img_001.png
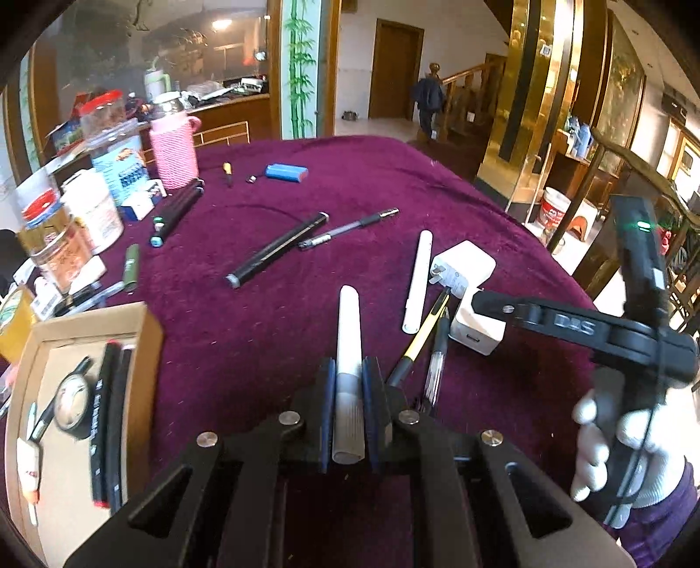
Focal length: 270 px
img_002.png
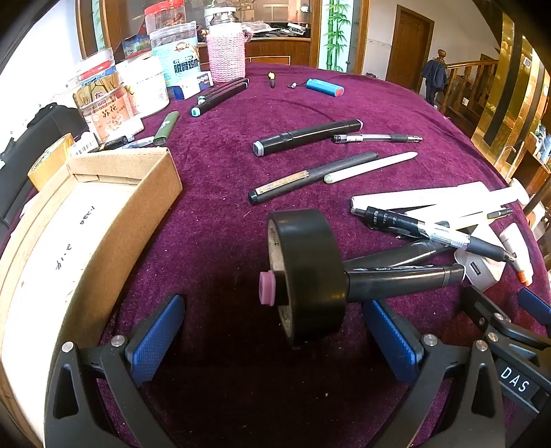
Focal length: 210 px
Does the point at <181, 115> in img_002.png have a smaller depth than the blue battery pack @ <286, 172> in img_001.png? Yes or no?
Yes.

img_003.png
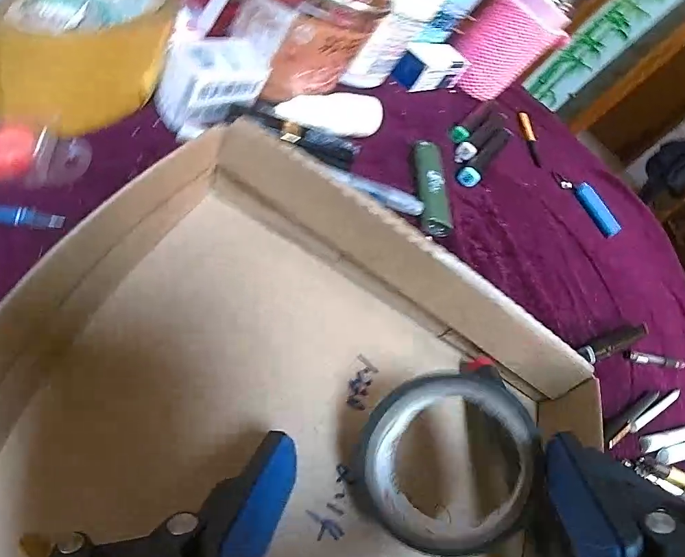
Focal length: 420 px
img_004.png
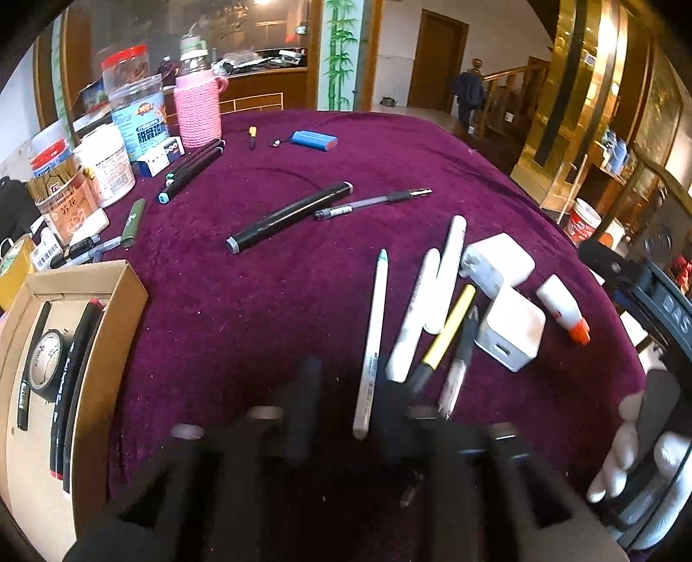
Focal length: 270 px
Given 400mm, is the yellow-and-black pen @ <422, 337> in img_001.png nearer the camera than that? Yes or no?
Yes.

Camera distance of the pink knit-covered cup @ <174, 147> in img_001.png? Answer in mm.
338mm.

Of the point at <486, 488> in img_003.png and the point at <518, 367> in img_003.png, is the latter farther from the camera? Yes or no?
Yes.

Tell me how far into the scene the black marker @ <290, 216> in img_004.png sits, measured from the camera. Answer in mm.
231mm.

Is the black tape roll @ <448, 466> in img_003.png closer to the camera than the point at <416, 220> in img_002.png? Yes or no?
No.

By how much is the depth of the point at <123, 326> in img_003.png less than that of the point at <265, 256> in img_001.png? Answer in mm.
129mm.

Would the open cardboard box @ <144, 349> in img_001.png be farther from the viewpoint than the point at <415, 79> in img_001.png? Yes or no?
No.

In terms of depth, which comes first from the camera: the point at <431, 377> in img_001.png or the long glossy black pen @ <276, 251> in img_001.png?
The point at <431, 377> in img_001.png.

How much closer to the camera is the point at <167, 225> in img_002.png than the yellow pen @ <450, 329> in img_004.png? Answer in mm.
26mm.

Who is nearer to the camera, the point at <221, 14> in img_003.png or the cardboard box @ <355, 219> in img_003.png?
The cardboard box @ <355, 219> in img_003.png.

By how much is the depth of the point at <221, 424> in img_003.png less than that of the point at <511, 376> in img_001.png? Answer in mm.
67mm.

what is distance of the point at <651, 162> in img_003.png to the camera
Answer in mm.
2556mm.

